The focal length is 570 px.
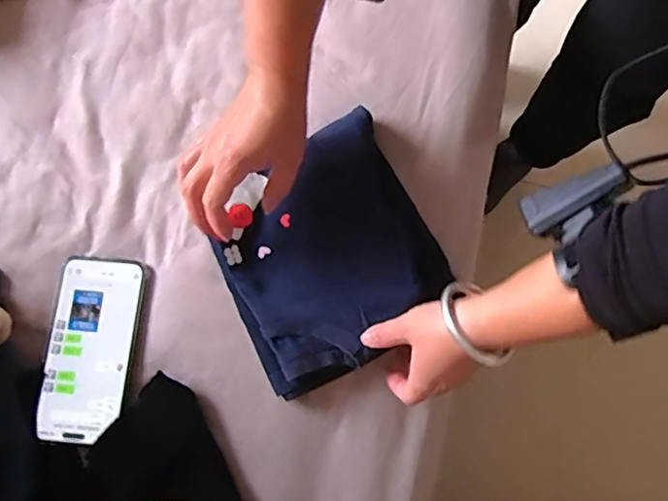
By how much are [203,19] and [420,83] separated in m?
0.23

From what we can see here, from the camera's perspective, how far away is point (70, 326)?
0.52 m

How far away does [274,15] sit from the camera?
0.39 metres

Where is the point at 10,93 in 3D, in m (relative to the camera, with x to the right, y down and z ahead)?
(-0.315, -0.153, 0.564)

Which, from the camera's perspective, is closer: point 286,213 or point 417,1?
point 286,213

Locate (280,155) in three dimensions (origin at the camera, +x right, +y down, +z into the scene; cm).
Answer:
(-4.1, -7.2, 43.9)

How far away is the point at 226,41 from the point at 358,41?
132 mm

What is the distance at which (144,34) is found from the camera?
57.8cm

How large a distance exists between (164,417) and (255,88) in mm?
282

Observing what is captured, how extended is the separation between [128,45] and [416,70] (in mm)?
287

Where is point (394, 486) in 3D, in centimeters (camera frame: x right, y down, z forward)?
(5.4, 21.1, 51.1)

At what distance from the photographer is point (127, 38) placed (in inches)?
22.69

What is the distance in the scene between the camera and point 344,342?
0.49m

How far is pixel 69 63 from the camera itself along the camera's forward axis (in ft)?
1.87

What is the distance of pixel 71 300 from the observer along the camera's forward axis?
52.2 centimetres

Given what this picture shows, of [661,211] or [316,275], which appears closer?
[661,211]

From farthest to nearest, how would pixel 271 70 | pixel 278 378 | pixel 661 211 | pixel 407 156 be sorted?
pixel 407 156 → pixel 278 378 → pixel 271 70 → pixel 661 211

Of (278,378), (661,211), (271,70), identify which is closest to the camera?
(661,211)

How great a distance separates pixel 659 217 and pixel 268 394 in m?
0.34

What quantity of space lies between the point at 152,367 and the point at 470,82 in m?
0.41

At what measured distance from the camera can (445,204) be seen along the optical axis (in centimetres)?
54.7

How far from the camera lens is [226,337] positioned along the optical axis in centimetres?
51.7

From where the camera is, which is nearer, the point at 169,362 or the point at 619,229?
the point at 619,229
